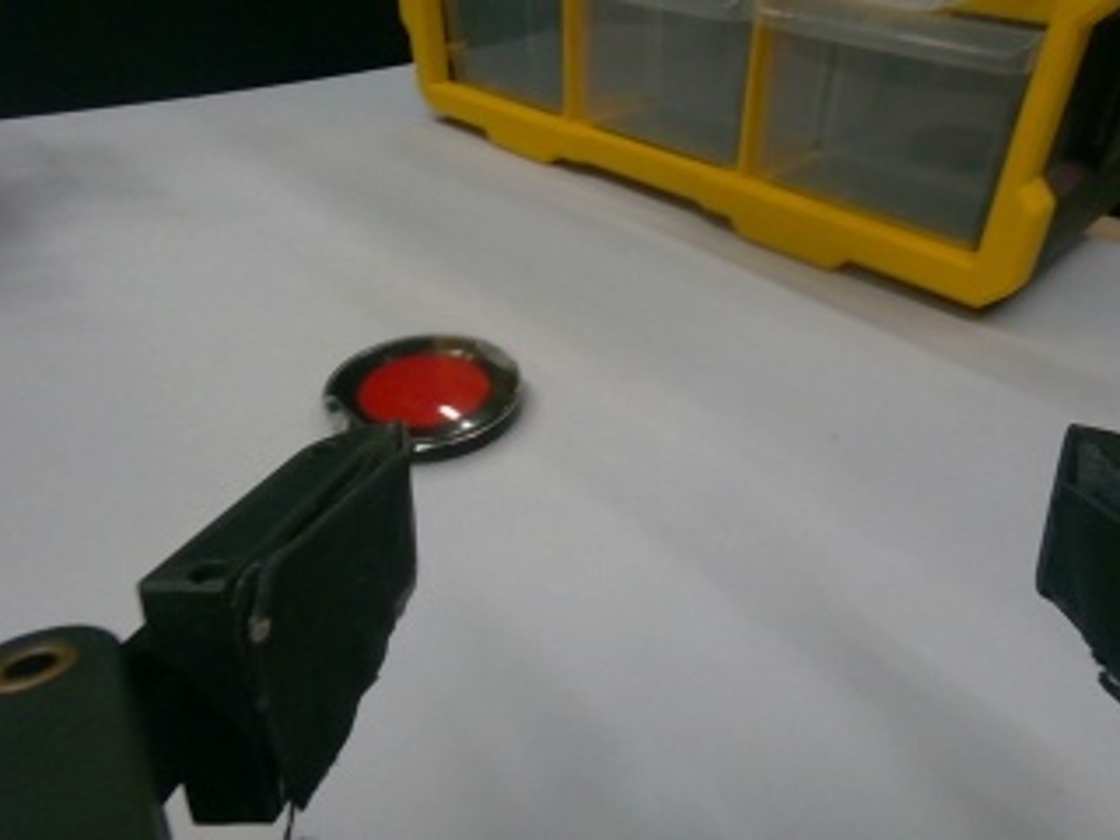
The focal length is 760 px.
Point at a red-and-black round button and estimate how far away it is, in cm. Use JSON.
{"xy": [432, 383], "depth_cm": 24.6}
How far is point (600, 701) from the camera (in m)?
0.164
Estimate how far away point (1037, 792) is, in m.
0.150
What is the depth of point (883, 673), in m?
0.172
